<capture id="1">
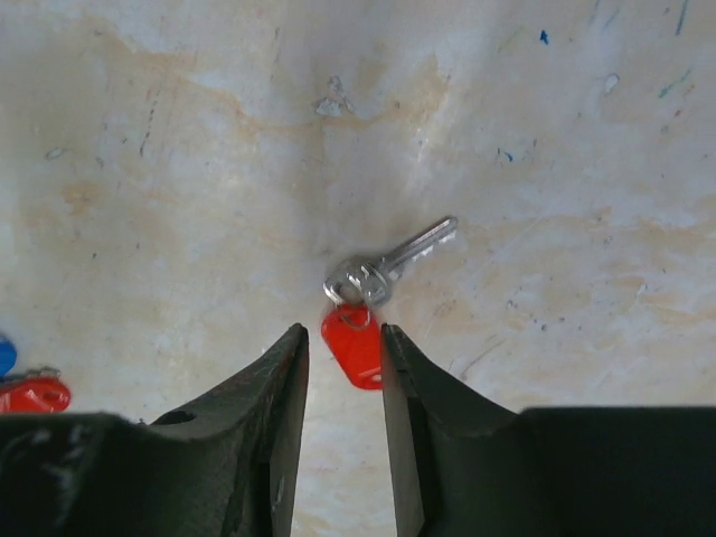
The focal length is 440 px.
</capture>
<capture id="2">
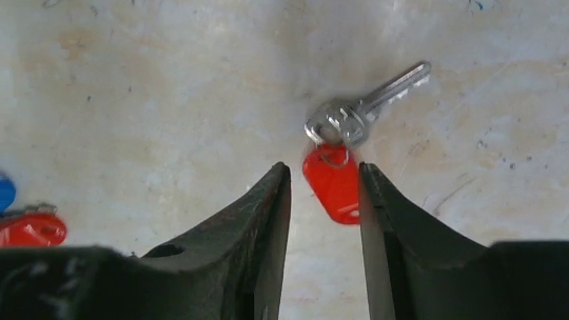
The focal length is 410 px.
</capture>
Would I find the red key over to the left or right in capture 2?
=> left
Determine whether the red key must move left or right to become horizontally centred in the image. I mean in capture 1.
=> right
